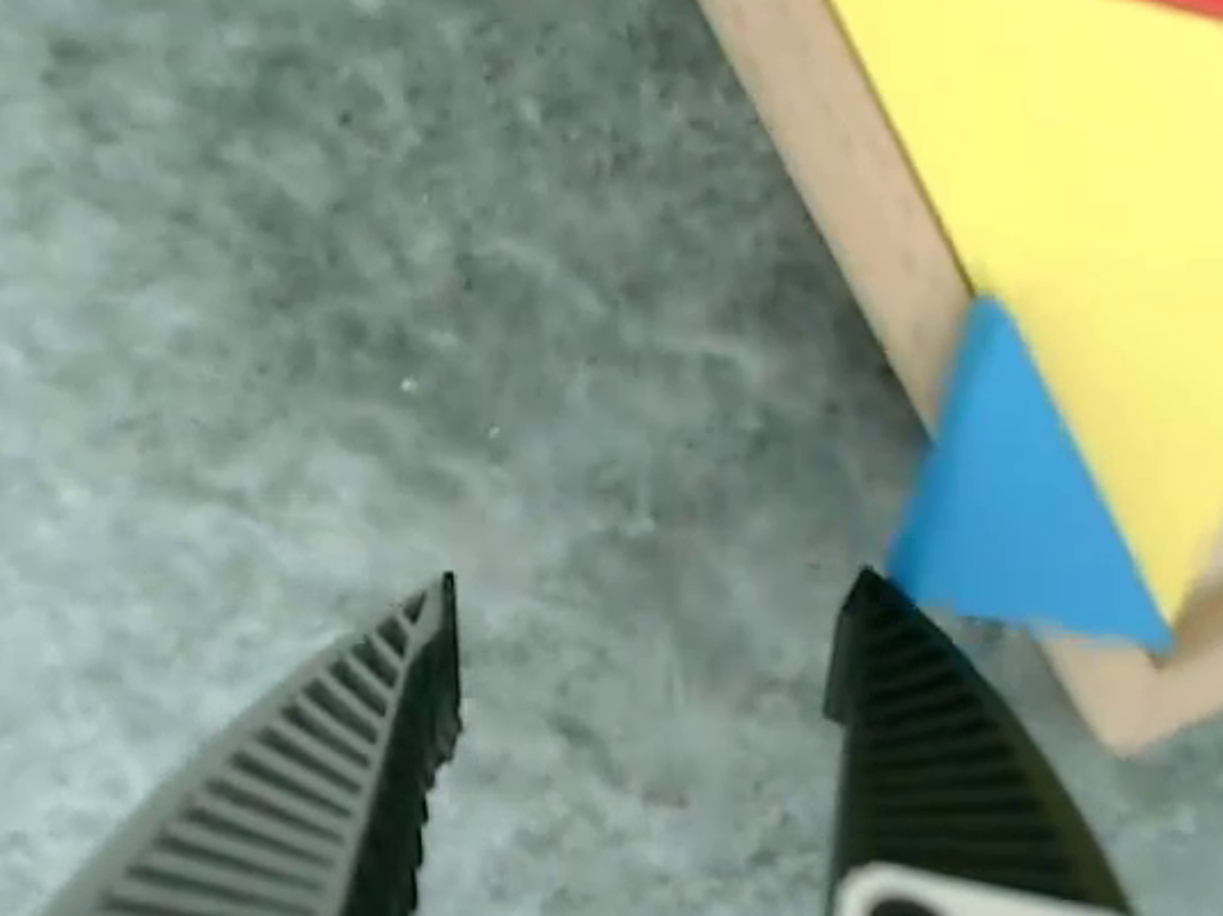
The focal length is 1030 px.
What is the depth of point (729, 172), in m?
0.119
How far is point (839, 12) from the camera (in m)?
0.106
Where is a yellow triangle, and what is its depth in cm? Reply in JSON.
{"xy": [1114, 149], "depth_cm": 11.1}
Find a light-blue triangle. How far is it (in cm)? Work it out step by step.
Position in the image: (1006, 539)
Edges: (889, 567), (1085, 467)
Size in pixels = sqrt((1085 - 889)**2 + (567 - 467)**2) = 220 px
Real size ~ 2.5 cm
Depth = focal length * real size / size in pixels = 1030 * 2.5 / 220 = 11.7 cm
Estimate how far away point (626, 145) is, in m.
0.117
